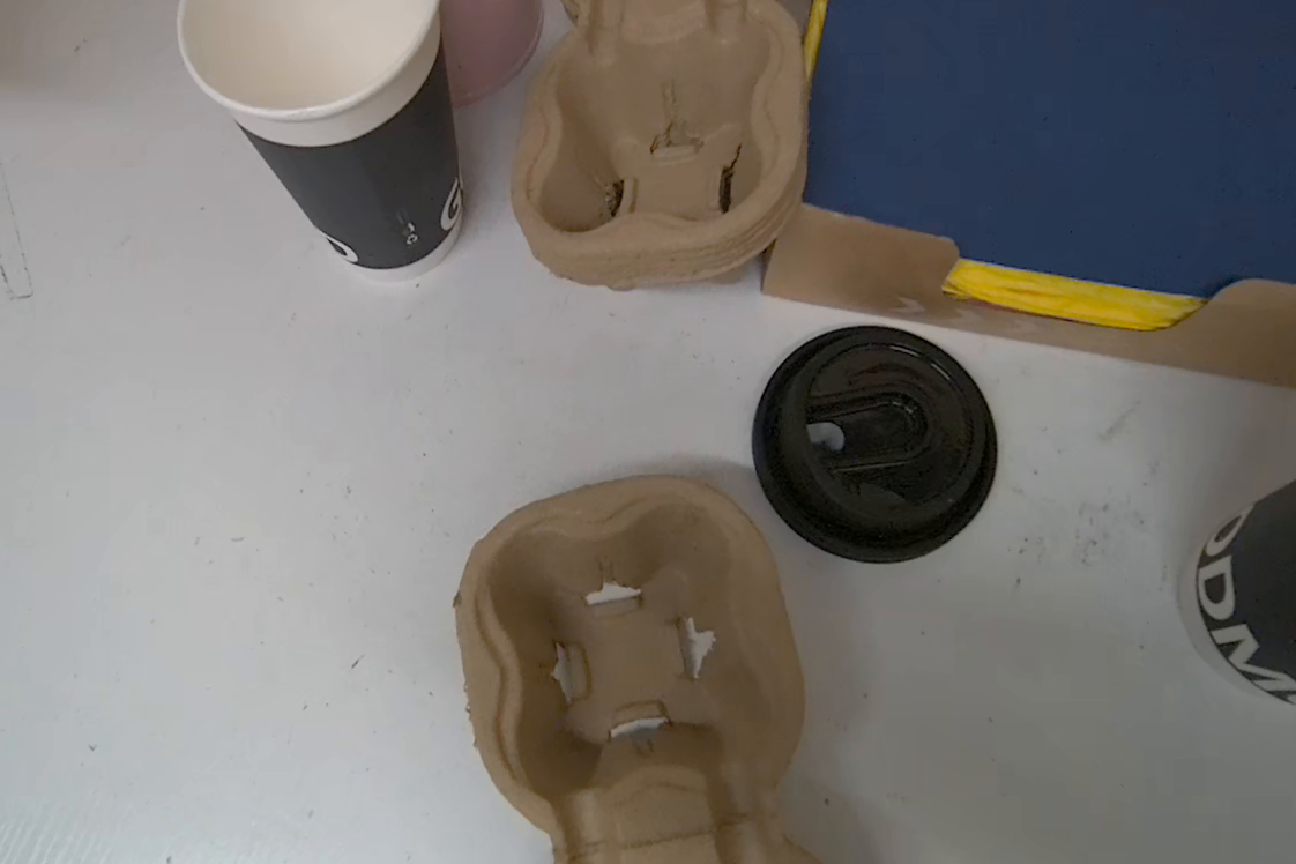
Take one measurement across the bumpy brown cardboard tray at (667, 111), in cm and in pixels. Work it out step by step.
True size ~ 9.5 cm
Edge pixels: (551, 55), (802, 64)
Apparent size = sqrt((802 - 551)**2 + (64 - 55)**2) = 251 px
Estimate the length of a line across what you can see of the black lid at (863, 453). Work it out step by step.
True size ~ 8.3 cm
Edge pixels: (792, 525), (956, 361)
Apparent size = sqrt((956 - 792)**2 + (525 - 361)**2) = 232 px
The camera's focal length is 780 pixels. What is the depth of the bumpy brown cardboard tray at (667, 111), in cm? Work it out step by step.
Distance from the camera = focal length * true size / apparent size = 780 * 9.5 / 251 = 29.5 cm
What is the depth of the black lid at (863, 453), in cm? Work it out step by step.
Distance from the camera = focal length * true size / apparent size = 780 * 8.3 / 232 = 27.9 cm
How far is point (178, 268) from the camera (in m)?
0.362
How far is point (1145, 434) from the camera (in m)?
0.296
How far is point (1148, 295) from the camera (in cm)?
26.6
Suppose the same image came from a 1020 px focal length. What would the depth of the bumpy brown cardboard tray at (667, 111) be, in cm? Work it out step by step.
Distance from the camera = focal length * true size / apparent size = 1020 * 9.5 / 251 = 38.6 cm
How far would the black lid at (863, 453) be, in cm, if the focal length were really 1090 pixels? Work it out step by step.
Distance from the camera = focal length * true size / apparent size = 1090 * 8.3 / 232 = 39.0 cm
